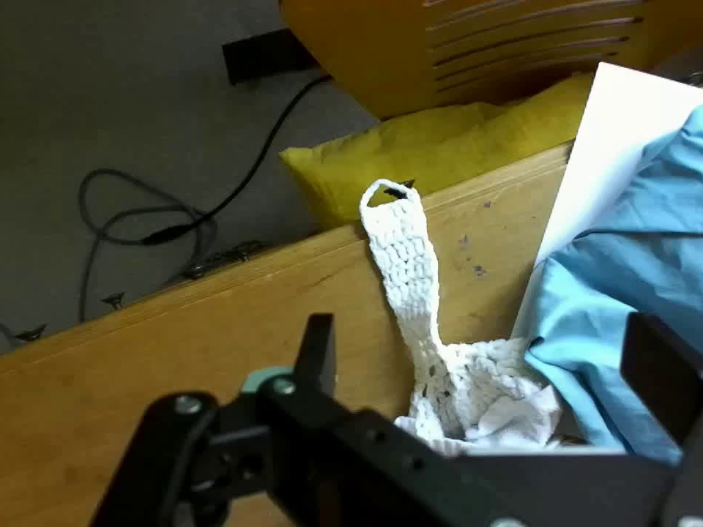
Question: Out of the white knitted cloth at <408, 257> and the spot at pixel <9, 315>, which is closer in? Answer in JSON.
Answer: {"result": "white knitted cloth at <408, 257>"}

Question: What's the camera depth reading for the yellow cushion at <466, 139>, in m? Answer in JSON.
Answer: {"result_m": 0.640}

Question: Quick one: depth of the spot at pixel <356, 327>, in m? Answer in JSON.
Answer: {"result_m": 0.423}

Question: i need the depth for the spot at pixel <364, 318>
Answer in m. Answer in JSON.
Answer: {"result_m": 0.421}

